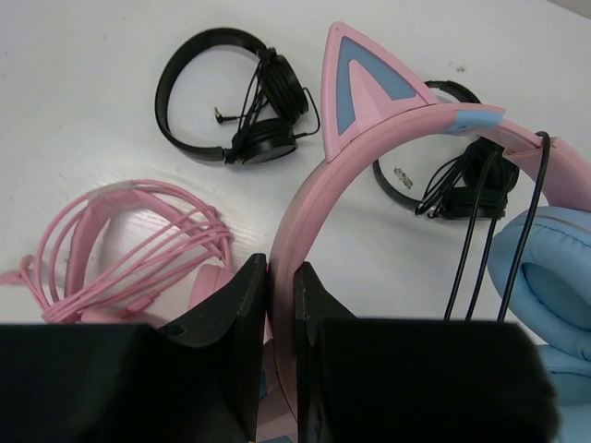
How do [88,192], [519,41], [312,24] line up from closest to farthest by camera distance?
1. [88,192]
2. [312,24]
3. [519,41]

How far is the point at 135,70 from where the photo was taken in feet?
1.360

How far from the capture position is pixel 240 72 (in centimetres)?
42.7

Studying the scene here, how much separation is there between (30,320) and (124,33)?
1.103 feet

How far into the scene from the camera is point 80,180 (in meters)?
0.398

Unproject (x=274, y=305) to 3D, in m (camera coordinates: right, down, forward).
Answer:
(-0.007, 0.029, 0.131)

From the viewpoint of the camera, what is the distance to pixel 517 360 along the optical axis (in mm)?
32

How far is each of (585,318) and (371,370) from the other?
0.202 meters

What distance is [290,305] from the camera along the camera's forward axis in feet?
0.429

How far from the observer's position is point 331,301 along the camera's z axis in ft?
0.319

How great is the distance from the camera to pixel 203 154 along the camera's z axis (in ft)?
1.251

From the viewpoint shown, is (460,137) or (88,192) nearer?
(88,192)

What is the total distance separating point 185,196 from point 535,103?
18.11 inches

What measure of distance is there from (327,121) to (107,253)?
349 millimetres

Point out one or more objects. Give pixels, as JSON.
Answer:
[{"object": "headphones", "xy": [370, 157]}]

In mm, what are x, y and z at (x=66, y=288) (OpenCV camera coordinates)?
(-209, 58, 327)

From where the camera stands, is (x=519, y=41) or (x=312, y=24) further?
(x=519, y=41)

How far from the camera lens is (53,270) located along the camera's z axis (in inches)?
13.94
